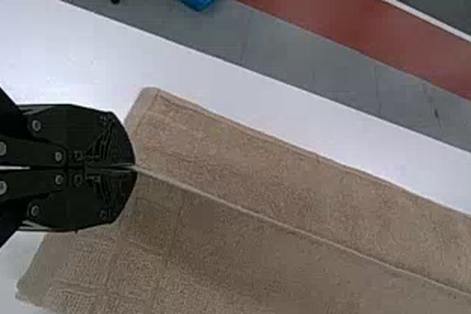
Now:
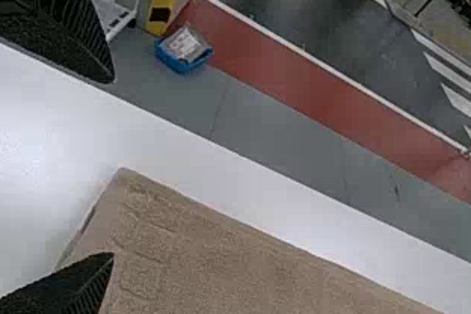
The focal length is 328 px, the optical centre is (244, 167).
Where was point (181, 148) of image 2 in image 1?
[204, 71]
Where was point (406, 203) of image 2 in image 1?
[447, 124]
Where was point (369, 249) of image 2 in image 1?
[400, 158]
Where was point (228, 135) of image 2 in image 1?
[254, 69]
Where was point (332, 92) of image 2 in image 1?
[363, 12]
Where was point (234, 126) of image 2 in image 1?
[259, 59]
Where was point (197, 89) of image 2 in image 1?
[217, 25]
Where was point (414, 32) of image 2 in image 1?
out of view
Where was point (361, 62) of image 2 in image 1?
out of view
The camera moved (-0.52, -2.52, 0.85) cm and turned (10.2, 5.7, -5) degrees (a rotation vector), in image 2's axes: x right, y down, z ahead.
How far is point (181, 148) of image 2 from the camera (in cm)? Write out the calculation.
Match in image 1: (204, 71)
Lens distortion: small
With the camera's turn undone = (204, 71) rotated by (-10.2, -5.7, 5) degrees = (178, 126)
Shift in y = 126 - 148 = -22 px
Pixels from centre = 126 - 167 = -41 px
Depth = (focal length * move down - pixels from centre * move ahead) / shift = (328 * (-2.52) - (-41) * 0.85) / (-22) = (-826.56 - (-34.85)) / (-22) = -791.71 / (-22) = 36.0 cm
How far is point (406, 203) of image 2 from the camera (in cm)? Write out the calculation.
Match in image 1: (447, 124)
Lens distortion: small
With the camera's turn undone = (447, 124) rotated by (-10.2, -5.7, 5) degrees = (404, 199)
Shift in y = 199 - 203 = -4 px, too small to triangulate
Depth by eye: about 208.2 cm
